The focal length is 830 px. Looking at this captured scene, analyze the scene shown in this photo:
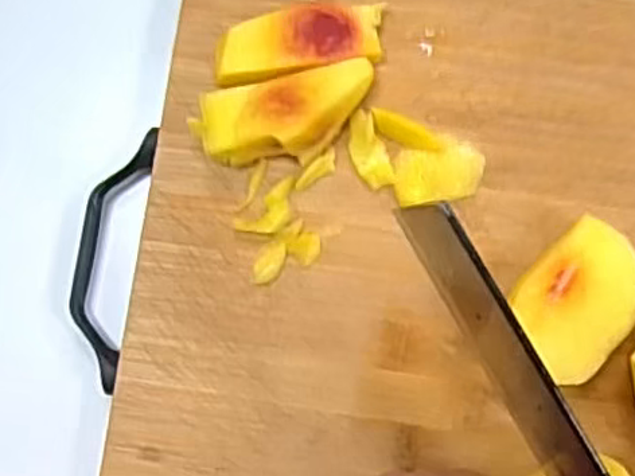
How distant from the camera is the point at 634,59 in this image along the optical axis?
1.135 ft

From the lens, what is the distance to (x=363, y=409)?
341 millimetres

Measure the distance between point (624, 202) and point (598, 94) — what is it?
0.152 feet

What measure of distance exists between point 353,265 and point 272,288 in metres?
0.035

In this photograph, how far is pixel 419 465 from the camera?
0.338 m

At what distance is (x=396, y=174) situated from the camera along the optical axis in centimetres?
34.4

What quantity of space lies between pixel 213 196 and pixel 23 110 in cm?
10.0

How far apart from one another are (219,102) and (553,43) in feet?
0.469

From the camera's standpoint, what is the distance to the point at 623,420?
0.338 meters

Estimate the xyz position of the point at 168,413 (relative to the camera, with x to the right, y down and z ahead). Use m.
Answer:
(-0.060, 0.071, 0.342)

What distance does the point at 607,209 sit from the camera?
343mm

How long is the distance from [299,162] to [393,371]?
0.094 meters

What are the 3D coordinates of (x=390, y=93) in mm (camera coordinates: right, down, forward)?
(31, -61, 349)

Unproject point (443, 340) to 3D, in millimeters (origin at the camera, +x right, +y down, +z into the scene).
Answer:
(51, 42, 342)

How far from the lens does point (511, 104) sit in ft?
1.144

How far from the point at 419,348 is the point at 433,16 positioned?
14.0 cm

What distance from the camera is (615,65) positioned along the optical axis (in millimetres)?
346

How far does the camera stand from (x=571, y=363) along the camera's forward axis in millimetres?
322
